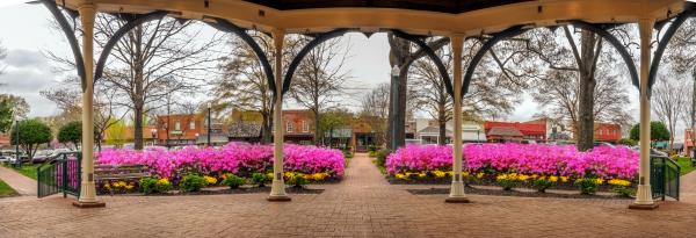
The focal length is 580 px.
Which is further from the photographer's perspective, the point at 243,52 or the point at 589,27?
the point at 243,52

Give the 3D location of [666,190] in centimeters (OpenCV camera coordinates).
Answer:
(692, 156, 1256)

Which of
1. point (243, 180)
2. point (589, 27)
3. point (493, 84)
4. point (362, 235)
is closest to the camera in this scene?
point (362, 235)

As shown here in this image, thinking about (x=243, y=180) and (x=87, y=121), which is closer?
(x=87, y=121)

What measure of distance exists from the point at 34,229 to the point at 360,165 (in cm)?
2057

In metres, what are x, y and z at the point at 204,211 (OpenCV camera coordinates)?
(-2.25, 1.46, 9.08)

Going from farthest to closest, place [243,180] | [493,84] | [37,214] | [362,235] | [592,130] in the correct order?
1. [493,84]
2. [592,130]
3. [243,180]
4. [37,214]
5. [362,235]

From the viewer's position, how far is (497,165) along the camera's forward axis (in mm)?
15406

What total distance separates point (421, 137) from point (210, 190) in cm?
5215

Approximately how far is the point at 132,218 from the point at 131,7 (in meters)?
3.34

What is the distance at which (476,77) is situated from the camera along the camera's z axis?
3297 cm

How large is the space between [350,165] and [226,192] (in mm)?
14548

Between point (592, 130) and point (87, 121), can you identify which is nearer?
point (87, 121)

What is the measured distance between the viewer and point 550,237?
6887 mm

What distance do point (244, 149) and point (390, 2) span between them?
739cm

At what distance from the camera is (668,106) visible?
144 ft

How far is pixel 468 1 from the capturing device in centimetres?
1020

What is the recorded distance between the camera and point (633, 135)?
58.8 meters

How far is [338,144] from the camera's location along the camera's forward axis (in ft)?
202

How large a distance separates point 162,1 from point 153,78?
568 inches

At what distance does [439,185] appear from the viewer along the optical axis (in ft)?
52.2

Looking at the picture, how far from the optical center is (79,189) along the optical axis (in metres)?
10.3

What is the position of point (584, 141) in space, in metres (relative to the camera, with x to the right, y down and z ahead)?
(7.47, 0.70, 18.30)
